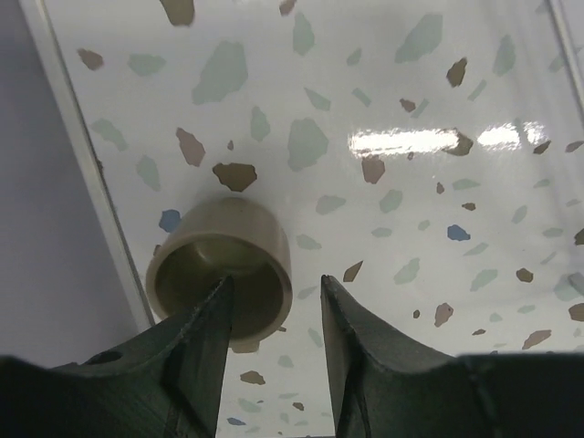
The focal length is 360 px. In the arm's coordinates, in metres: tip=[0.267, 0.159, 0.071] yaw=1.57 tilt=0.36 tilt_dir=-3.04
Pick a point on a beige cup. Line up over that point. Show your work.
Beige cup: at (228, 236)
Spot straight below the gripper: (279, 266)
Offset right in the image ≈ -0.022 m
Offset up in the image ≈ 0.015 m
Image right, in the arm's axes = (cos(yaw), sin(yaw)) = (cos(1.57), sin(1.57)) = (0.001, 1.000)
Image up, in the arm's axes = (-sin(yaw), cos(yaw)) = (-1.000, 0.001)
Move = offset right · image right + offset up · image up = -0.022 · (0.001, 1.000) + 0.015 · (-1.000, 0.001) = (-0.015, -0.022) m
Target = tip + move = (0.267, 0.159) + (-0.015, -0.022) = (0.252, 0.137) m
Length of the move = √((-0.015)² + (-0.022)²) = 0.027 m
Lined up before moving (within 0.02 m)? 0.027 ≥ 0.02, so no
